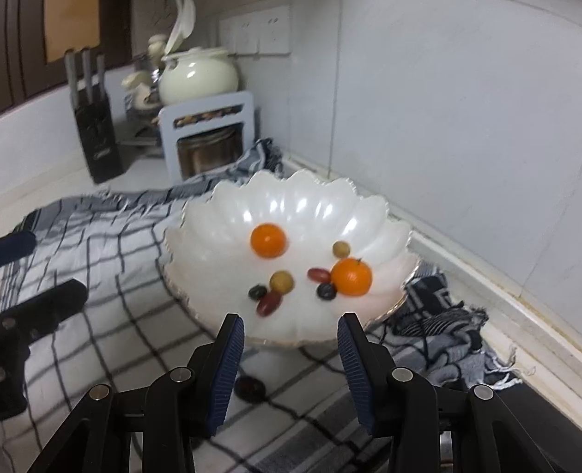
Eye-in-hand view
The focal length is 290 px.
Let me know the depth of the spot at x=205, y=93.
Maybe 45.2 cm.

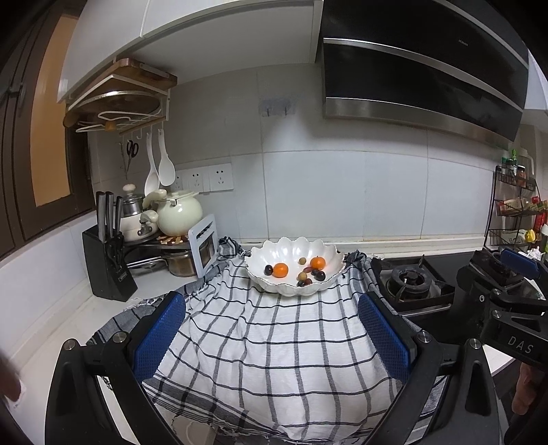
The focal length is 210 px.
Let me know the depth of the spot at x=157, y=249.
Maybe 70.7 cm.

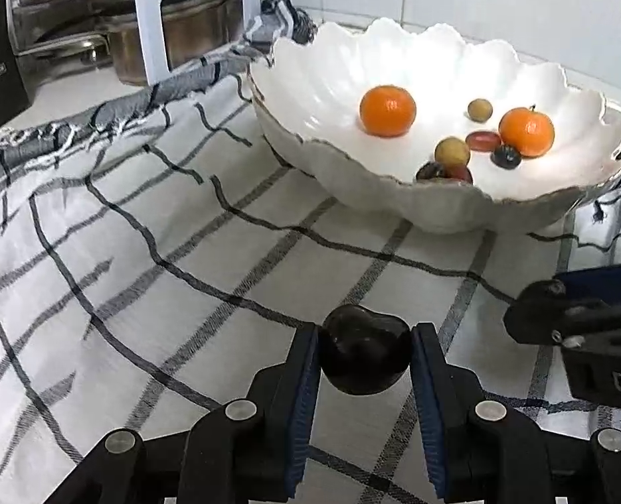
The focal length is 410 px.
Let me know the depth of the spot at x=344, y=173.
Maybe 19.7 cm.

